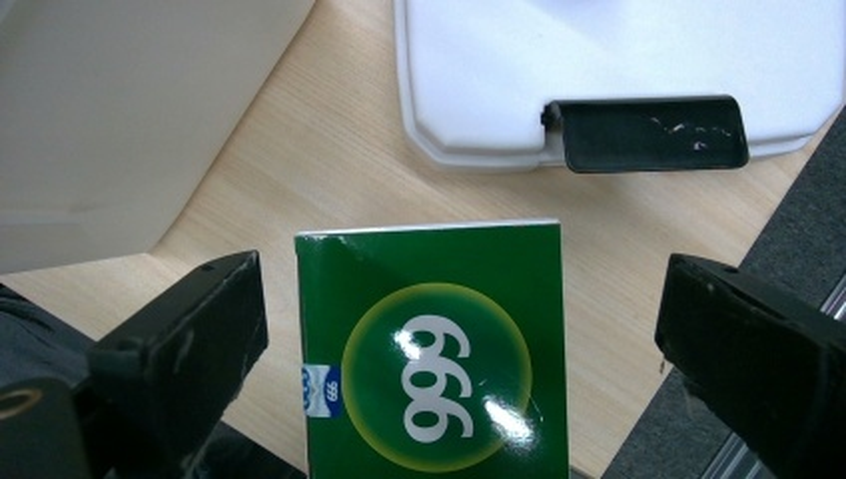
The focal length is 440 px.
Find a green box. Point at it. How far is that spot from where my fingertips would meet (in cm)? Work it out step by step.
Where the fingertips would meet: pixel (456, 264), depth ~ 11.2 cm
Green box: pixel (433, 302), depth ~ 11.9 cm
Ahead = object depth - fingertip depth = 11.9 - 11.2 = 0.7 cm
Right of the fingertips ~ -0.6 cm
Down from the fingertips ~ 1.1 cm
Straight-line distance = sqrt(ahead**2 + right**2 + down**2) = sqrt(0.7**2 + (-0.6)**2 + 1.1**2) = 1.4 cm
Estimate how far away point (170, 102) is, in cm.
14.6
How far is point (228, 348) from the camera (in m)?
0.08
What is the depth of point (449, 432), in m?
0.12
